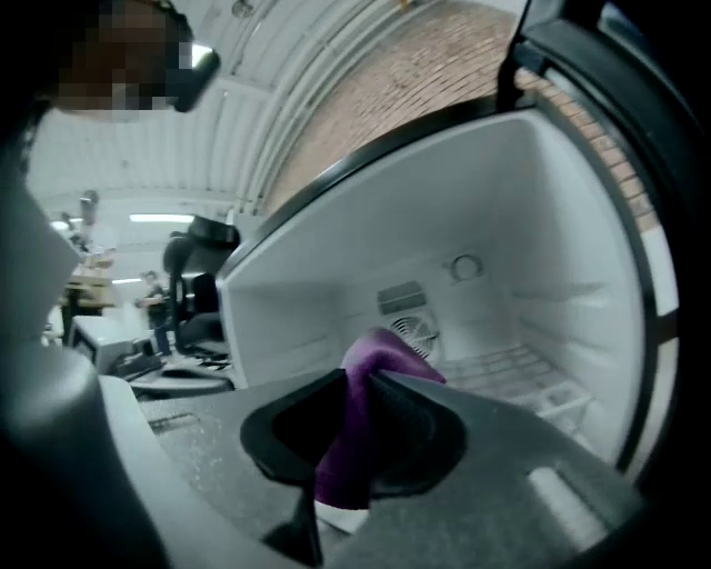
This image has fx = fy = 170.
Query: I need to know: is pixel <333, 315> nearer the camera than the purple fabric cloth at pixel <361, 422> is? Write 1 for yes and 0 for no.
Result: 0
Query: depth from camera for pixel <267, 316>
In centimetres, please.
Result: Around 25.8 centimetres
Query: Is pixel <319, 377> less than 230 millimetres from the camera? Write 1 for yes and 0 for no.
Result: 1
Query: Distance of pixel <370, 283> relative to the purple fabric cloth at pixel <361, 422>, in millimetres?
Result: Around 248 millimetres
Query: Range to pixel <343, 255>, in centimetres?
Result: Around 21.3 centimetres
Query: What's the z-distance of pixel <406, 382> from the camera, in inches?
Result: Around 3.4 inches
